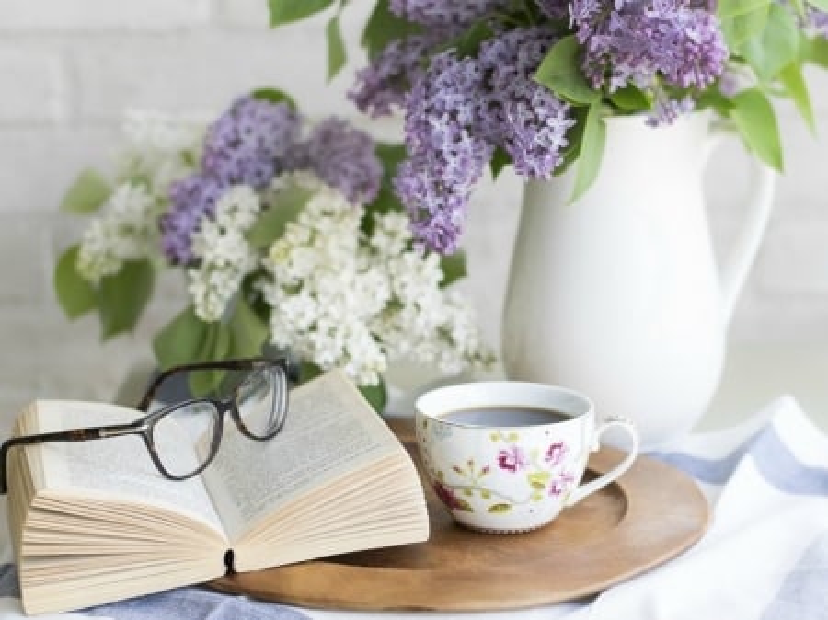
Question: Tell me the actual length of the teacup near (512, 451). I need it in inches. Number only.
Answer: 4.7

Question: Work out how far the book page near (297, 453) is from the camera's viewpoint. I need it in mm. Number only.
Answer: 1189

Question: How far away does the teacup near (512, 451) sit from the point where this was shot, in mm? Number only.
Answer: 1166

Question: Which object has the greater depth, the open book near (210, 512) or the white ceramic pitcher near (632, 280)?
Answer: white ceramic pitcher

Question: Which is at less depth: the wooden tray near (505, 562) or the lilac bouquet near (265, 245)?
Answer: wooden tray

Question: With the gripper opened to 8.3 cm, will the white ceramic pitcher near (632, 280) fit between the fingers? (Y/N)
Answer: N.

